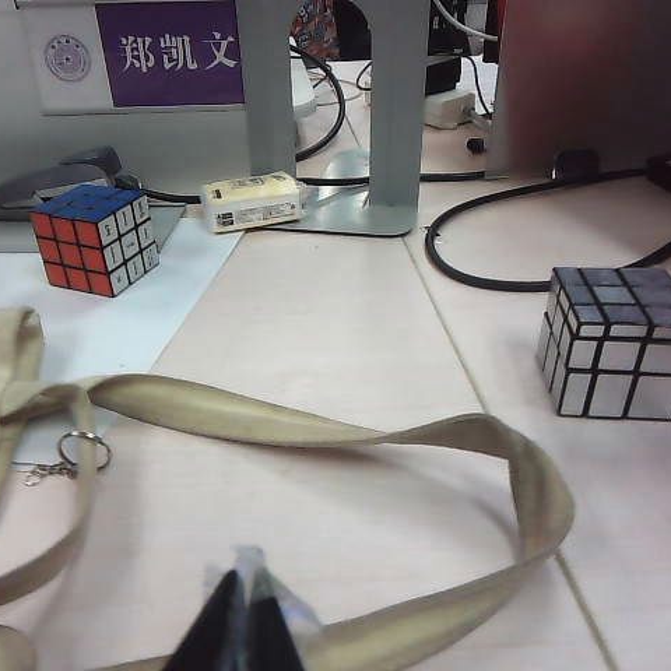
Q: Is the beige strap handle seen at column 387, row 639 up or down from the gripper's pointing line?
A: Down
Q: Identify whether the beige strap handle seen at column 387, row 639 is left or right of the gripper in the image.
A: Right
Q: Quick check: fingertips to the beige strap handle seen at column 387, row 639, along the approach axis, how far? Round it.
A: 7 cm
